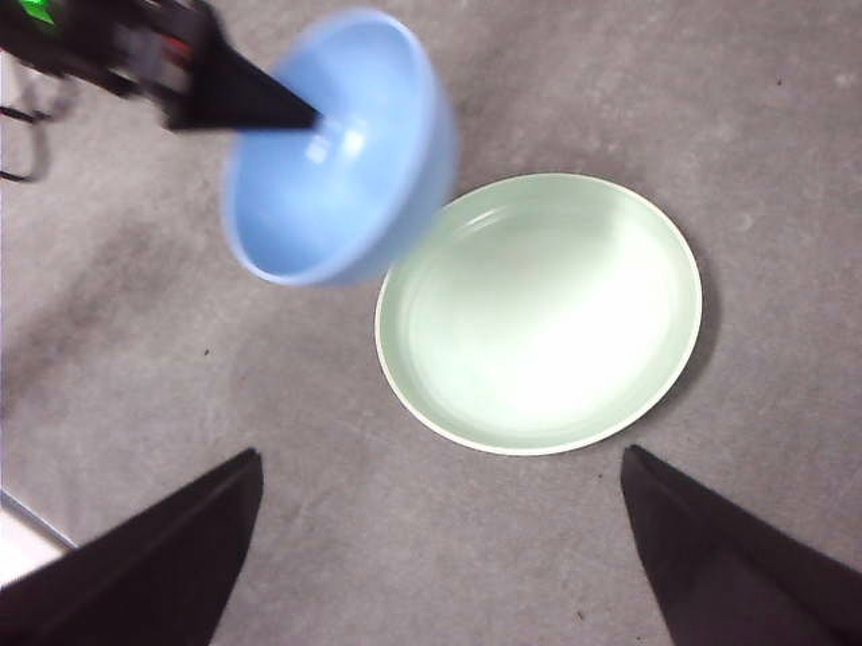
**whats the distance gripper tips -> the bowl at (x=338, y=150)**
29.0 centimetres

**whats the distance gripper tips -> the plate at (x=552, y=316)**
27.7 centimetres

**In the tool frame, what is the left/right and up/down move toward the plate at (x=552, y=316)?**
right by 7.1 centimetres, down by 6.6 centimetres

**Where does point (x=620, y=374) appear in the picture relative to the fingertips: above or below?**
above

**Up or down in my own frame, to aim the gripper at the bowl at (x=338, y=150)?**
up

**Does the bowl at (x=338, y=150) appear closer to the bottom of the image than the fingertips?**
no

